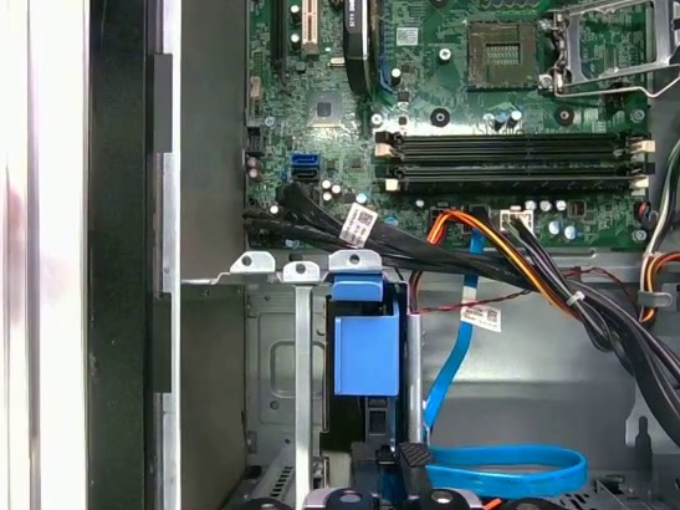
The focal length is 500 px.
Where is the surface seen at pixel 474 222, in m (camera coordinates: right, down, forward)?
(0.071, -0.017, 0.259)

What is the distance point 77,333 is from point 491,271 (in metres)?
0.276

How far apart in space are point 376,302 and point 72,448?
28.4cm

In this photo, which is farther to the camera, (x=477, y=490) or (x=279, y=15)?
(x=279, y=15)

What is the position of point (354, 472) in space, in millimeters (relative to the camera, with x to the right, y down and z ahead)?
(4, 62, 139)

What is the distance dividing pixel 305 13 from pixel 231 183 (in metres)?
0.117

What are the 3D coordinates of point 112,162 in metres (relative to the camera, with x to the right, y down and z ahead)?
(-0.070, -0.029, 0.155)

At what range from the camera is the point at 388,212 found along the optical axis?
303 mm

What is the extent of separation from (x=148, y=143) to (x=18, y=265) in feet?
0.833

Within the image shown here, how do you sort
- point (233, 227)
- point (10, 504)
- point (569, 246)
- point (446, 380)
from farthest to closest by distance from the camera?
point (10, 504)
point (569, 246)
point (233, 227)
point (446, 380)

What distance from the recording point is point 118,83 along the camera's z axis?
0.514 ft

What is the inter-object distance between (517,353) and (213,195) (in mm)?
210

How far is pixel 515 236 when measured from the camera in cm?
26.0

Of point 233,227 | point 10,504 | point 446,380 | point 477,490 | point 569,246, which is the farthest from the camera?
point 10,504

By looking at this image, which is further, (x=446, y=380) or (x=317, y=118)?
(x=317, y=118)

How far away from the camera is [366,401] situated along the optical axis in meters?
0.165

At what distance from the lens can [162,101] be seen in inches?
6.32

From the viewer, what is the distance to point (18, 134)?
1.155 ft

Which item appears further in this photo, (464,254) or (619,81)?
(619,81)

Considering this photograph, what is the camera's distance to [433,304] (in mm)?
314

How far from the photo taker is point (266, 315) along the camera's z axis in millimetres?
321

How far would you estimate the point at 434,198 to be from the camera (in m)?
0.299

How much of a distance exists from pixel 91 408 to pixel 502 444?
250 millimetres
